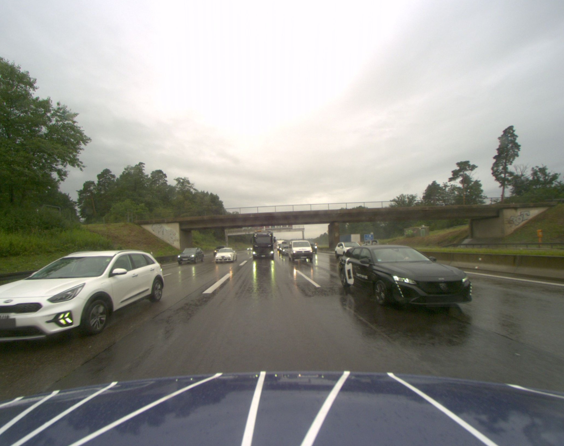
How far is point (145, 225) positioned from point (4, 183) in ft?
66.4

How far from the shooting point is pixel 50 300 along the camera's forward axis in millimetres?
3780

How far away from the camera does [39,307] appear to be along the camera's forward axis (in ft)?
11.7

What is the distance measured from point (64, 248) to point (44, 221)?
3479mm

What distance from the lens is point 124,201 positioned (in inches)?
2055

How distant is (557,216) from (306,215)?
1306 inches

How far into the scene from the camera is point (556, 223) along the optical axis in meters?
35.4

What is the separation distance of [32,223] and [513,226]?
56176mm

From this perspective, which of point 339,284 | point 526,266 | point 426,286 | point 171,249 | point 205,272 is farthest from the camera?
point 171,249

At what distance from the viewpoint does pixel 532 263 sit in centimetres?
1014

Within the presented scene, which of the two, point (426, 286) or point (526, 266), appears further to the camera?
point (526, 266)

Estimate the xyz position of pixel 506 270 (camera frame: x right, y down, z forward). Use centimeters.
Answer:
(937, 205, 1102)

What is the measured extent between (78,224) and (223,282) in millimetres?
18418

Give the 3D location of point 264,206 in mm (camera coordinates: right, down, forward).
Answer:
(-2854, -2389, 37306)

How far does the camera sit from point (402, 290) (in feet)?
18.3

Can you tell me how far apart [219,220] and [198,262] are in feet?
44.2

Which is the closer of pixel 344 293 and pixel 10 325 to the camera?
pixel 10 325

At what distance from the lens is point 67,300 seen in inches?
149

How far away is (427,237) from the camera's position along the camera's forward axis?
6136cm

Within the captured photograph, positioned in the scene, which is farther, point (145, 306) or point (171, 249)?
point (171, 249)

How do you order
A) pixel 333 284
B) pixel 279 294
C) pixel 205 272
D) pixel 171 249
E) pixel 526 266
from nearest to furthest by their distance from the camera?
pixel 279 294
pixel 333 284
pixel 526 266
pixel 205 272
pixel 171 249

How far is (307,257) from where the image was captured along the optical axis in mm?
22403

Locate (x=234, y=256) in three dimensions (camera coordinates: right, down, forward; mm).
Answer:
(-4795, 3324, 23974)
